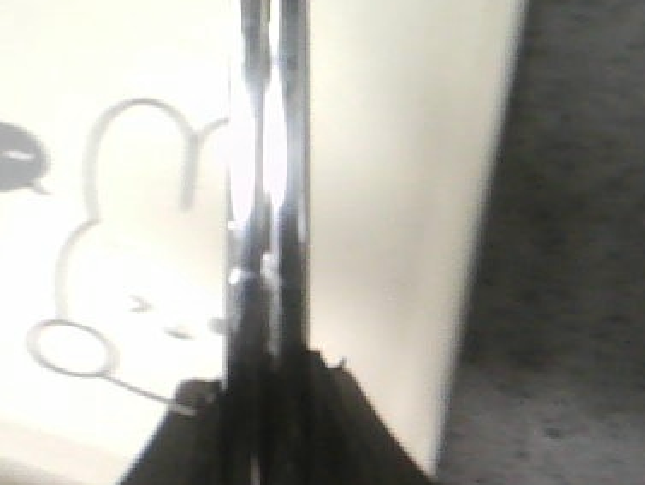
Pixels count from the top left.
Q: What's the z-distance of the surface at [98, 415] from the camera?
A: About 8.2 inches.
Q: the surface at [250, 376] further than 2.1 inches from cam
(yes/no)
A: Yes.
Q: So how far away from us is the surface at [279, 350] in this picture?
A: About 4.5 inches.
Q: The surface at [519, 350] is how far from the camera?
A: About 7.4 inches.
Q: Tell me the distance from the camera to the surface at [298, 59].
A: About 4.4 inches.
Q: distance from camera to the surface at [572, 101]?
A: About 6.9 inches.
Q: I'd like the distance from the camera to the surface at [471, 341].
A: About 7.4 inches.
